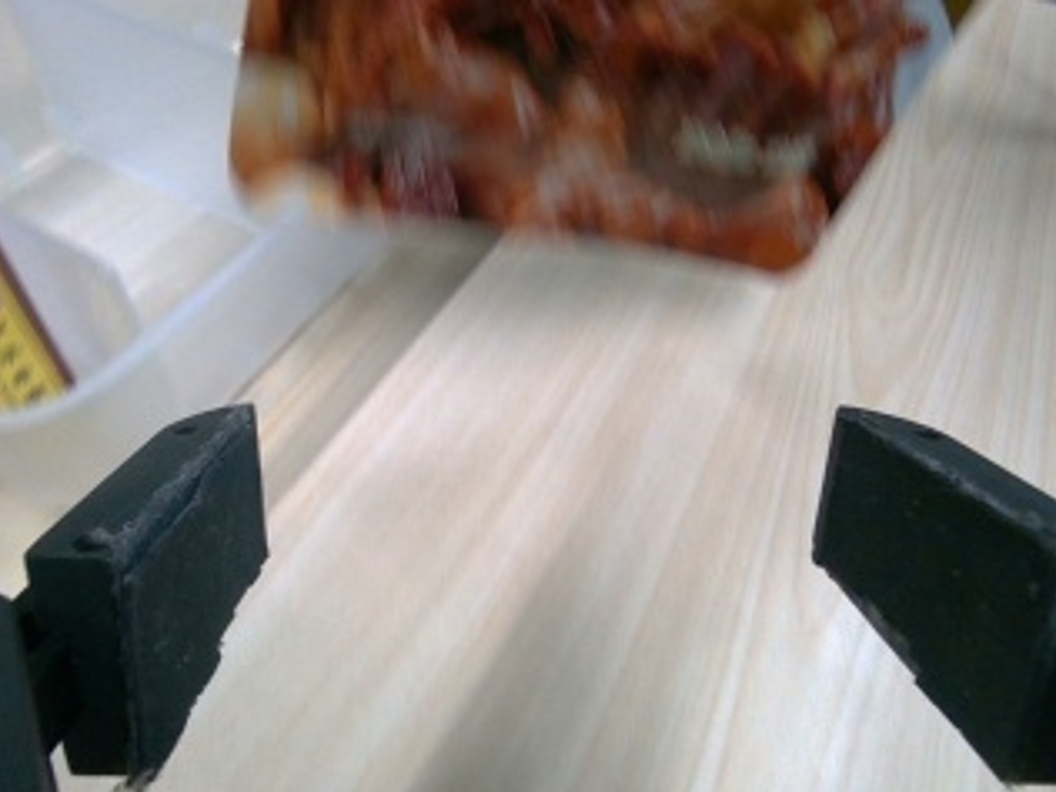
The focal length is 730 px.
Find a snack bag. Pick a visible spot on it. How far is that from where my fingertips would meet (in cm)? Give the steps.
Where the fingertips would meet: at (540, 449), depth ≈ 11.4 cm
Snack bag: at (673, 125), depth ≈ 14.8 cm
Ahead = object depth − fingertip depth = 14.8 − 11.4 = 3.4 cm
Right of the fingertips ≈ 3.0 cm
Down from the fingertips ≈ -6.4 cm
Total distance = √(ahead² + right² + down²) = √(3.4² + 3.0² + (-6.4)²) = 7.8 cm
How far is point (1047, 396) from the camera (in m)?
0.222
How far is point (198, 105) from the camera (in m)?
0.211
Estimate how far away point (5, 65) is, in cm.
23.3
